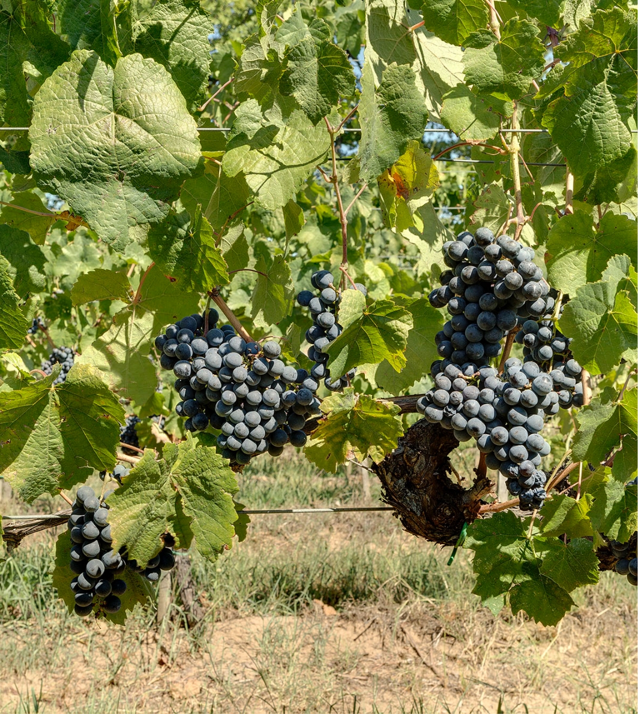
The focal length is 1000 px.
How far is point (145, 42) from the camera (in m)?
0.810
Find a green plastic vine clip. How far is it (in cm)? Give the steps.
Position in the image: (458, 543)
Edge pixels: (449, 565), (466, 521)
Size in the image = √((466 - 449)² + (565 - 521)²) = 47 px
Physical size ≈ 4.5 cm
Distance = focal length × physical size / size in the image = 1000 × 4.5 / 47 = 95.7 cm
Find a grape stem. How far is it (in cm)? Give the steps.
Position in the image: (230, 316)
Edge pixels: (211, 291), (250, 341)
Size in the image = √((250 - 211)² + (341 - 291)²) = 63 px
Physical size ≈ 5.7 cm
Distance = focal length × physical size / size in the image = 1000 × 5.7 / 63 = 90.5 cm
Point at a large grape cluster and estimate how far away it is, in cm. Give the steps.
Position in the image: (477, 339)
Edge pixels: (481, 228), (522, 508)
Size in the image = √((522 - 481)² + (508 - 228)²) = 283 px
Physical size ≈ 24.2 cm
Distance = focal length × physical size / size in the image = 1000 × 24.2 / 283 = 85.5 cm
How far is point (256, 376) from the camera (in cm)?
86.1
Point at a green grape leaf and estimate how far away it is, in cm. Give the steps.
Position in the image: (113, 141)
Edge pixels: (79, 50), (142, 223)
Size in the image = √((142 - 79)² + (223 - 50)²) = 184 px
Physical size ≈ 14.1 cm
Distance = focal length × physical size / size in the image = 1000 × 14.1 / 184 = 76.6 cm
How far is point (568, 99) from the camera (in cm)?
82.9
